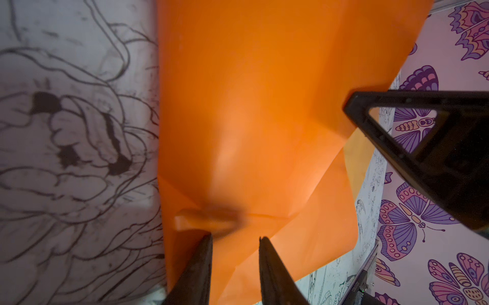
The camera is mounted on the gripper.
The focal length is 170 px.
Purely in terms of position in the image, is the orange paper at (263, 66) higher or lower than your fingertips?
In the image, the orange paper at (263, 66) appears higher than the fingertips.
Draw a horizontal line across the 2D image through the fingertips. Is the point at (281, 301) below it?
Yes.
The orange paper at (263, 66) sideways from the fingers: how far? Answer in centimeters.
Roughly 1.4 cm right for the orange paper at (263, 66).
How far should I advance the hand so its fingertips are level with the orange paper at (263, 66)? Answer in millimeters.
23 mm.
